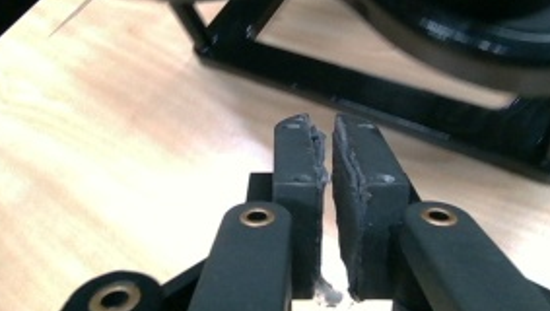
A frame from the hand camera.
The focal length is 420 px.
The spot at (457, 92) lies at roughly 25.5 centimetres from the camera.
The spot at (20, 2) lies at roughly 53.8 centimetres from the camera.
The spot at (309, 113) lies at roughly 28.2 centimetres from the camera.
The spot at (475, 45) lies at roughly 14.3 centimetres from the camera.
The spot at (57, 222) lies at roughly 30.6 centimetres from the camera.
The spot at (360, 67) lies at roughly 28.8 centimetres from the camera.
